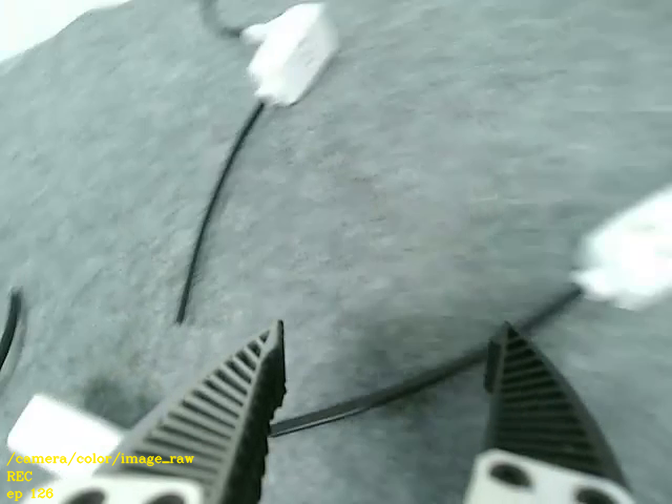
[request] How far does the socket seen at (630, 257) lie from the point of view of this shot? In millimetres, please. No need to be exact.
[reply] About 167 mm.
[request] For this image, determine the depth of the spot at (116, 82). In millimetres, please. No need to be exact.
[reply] About 338 mm.
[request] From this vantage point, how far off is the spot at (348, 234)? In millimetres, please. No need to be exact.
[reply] About 225 mm.
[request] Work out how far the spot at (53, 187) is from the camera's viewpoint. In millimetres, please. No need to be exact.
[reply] About 302 mm.
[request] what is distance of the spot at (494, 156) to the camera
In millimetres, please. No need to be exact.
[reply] About 225 mm.
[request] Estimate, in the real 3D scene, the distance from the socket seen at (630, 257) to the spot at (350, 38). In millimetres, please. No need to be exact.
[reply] About 208 mm.
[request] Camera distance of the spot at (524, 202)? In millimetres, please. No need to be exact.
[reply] About 209 mm.
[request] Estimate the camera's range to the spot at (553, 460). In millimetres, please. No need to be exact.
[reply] About 80 mm.
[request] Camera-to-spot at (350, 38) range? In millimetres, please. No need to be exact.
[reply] About 295 mm.
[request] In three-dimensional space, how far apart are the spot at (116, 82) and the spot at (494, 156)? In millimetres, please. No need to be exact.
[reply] About 268 mm.
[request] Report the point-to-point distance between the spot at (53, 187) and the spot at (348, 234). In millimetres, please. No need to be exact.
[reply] About 203 mm.
